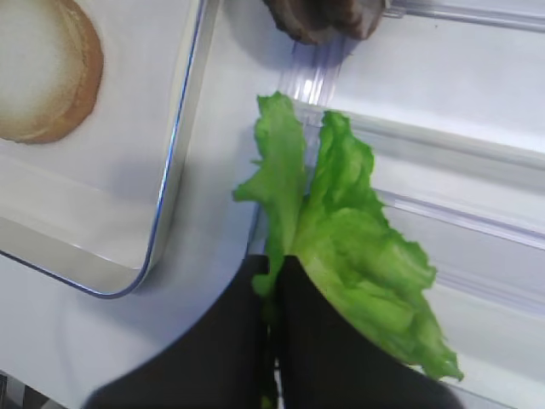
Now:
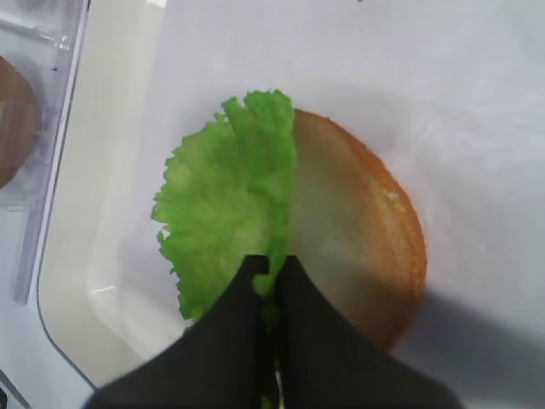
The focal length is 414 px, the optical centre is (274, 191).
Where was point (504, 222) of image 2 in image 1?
[137, 24]
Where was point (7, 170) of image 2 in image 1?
out of view
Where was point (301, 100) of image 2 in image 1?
out of view
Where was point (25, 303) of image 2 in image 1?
out of view
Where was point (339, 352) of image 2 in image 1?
on the gripper
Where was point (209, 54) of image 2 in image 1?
out of view
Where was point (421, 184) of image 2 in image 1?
[100, 13]
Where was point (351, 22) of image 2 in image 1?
out of view
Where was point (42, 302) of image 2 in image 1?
out of view
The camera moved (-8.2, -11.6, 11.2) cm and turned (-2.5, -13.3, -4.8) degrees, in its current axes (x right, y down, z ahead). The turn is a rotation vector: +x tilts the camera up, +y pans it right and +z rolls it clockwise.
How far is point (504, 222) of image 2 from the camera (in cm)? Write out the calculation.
Same point in image 1: (137, 24)
Lens distortion: small
Without the rotation = (137, 24) rotated by (2.5, 13.3, 4.8) degrees = (251, 4)
Shift in x = 251 − 504 = -253 px
Pixels from centre = 251 − 274 = -23 px
Depth = (focal length × move right − pixels from centre × move ahead) / shift = (414 × (-8.2) − (-23) × 11.2) / (-253) = (-3394.8 − (-257.6)) / (-253) = -3137.2 / (-253) = 12.4 cm
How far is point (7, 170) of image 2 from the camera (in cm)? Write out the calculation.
Same point in image 1: out of view, so can't triangulate
Depth ≈ 25.0 cm
